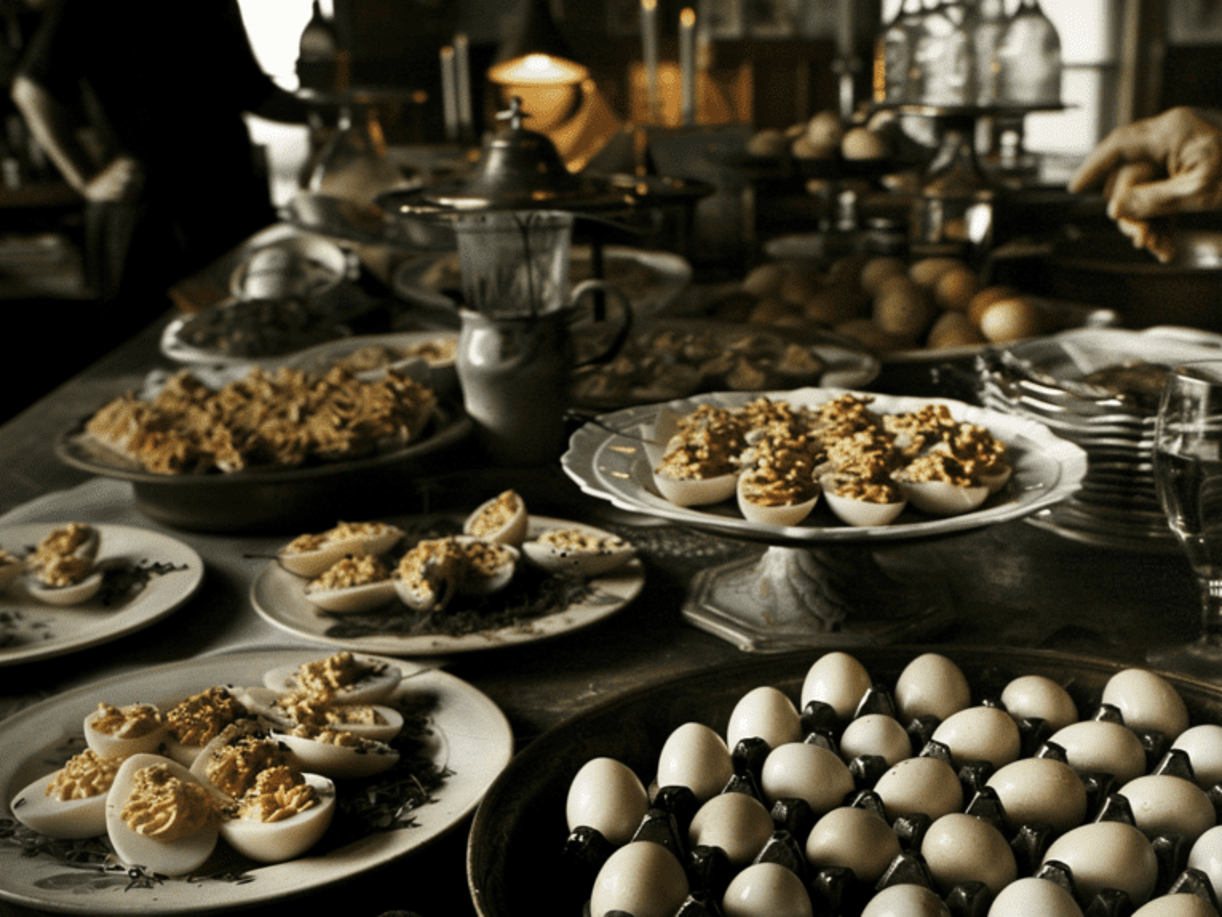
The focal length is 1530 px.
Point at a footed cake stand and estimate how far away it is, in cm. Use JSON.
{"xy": [817, 551], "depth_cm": 93.5}
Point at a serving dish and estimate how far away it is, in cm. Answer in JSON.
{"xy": [272, 486], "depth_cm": 105.9}
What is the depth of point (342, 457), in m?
1.08
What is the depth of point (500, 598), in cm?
94.0
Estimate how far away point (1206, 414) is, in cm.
83.1
